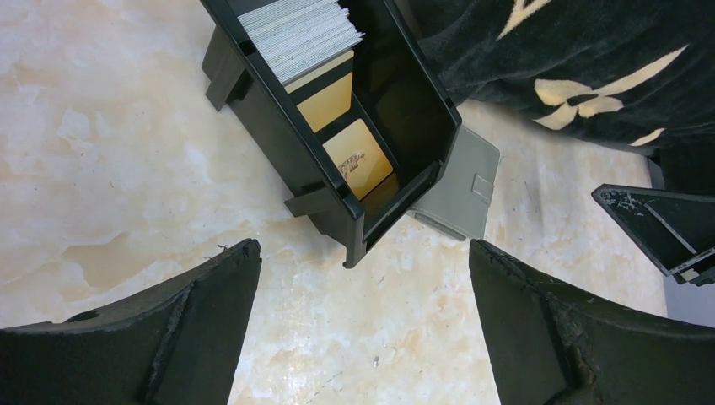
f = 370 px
In gripper-forward terms, how far away is the grey card holder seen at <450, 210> from the tips, in centimetres?

12.4cm

Advance the TCP 8.6cm along its approach direction: would it remain short of the gold card seen at <353, 149>?

Yes

Is the grey card holder sitting left or right of the fingertips?

Right

left/right distance from the fingertips to the gold card seen at <353, 149>
Answer in centimetres.

Left 0.8cm

